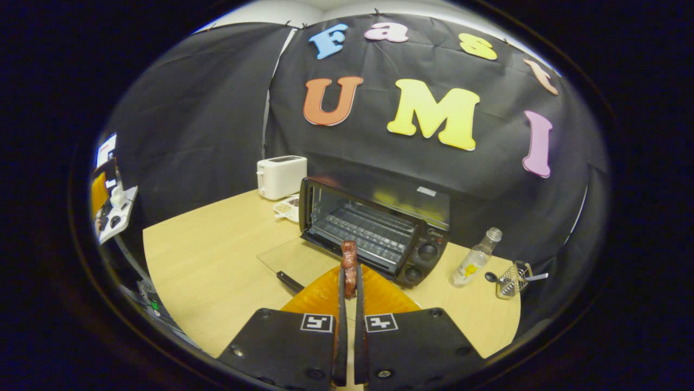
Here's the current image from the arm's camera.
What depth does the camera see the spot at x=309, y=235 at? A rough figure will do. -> I'd estimate 46 centimeters.
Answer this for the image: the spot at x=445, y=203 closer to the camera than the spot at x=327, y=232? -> yes
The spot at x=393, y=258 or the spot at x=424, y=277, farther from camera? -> That would be the spot at x=393, y=258.
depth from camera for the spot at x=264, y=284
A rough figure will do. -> Depth: 32 centimeters.
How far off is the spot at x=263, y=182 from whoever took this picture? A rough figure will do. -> Close to 67 centimeters.
